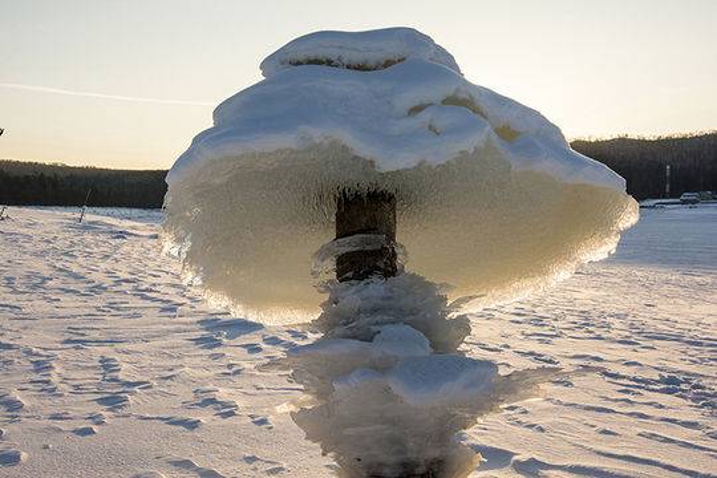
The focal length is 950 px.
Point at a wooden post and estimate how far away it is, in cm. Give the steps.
Pixel: (367, 223)
Edge pixels: (367, 193), (367, 278)
Size in pixels = 278 - 193 = 85 px
Actual size ~ 30.0 cm
Depth = focal length * actual size / size in pixels = 950 * 30.0 / 85 = 335.3 cm
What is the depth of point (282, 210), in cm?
354.2
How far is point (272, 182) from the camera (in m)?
3.340
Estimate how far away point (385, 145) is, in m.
3.011
